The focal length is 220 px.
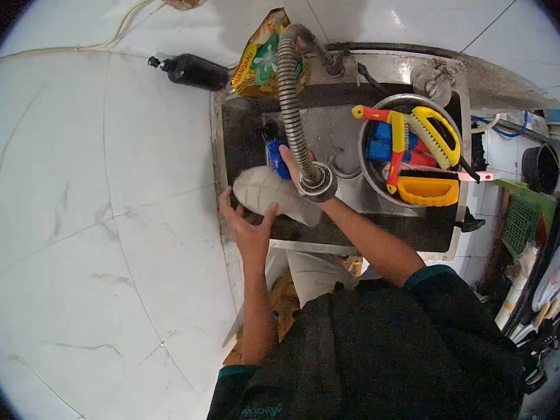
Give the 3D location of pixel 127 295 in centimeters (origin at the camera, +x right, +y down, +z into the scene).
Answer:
(-29.6, 16.1, 31.4)

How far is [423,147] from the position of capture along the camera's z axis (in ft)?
1.081

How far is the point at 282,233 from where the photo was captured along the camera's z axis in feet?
2.209

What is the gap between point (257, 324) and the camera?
1.226 ft

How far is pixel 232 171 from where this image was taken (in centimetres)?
53.7

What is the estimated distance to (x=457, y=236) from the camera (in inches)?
14.08

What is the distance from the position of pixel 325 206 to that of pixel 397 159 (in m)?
0.164

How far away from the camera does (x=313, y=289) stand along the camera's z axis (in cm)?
53.5

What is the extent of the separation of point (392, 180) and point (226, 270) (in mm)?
515

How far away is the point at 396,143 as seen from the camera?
0.336 m

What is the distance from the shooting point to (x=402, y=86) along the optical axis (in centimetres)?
33.3

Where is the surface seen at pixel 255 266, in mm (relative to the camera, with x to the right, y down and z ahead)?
(-46, 108, 398)

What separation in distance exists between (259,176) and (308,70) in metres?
0.243

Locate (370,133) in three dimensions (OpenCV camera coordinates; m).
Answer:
(0.168, -0.146, 0.361)

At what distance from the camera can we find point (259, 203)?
0.422 meters

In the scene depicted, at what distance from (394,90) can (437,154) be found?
0.165 metres
